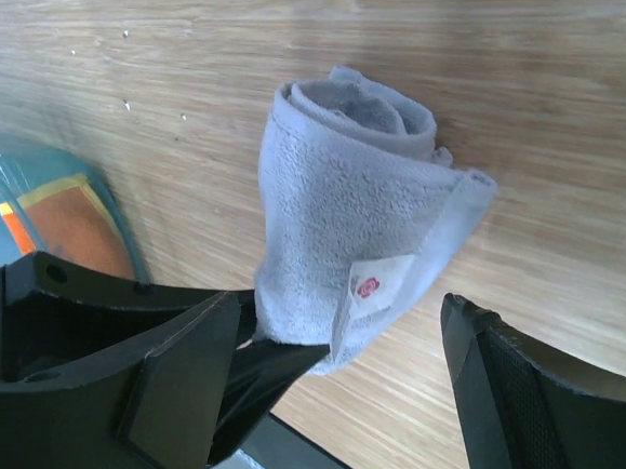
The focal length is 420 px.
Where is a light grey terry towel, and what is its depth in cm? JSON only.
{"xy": [371, 210], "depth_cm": 12.9}
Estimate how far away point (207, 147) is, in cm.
25.6
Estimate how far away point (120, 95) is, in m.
0.290
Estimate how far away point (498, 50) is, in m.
0.135
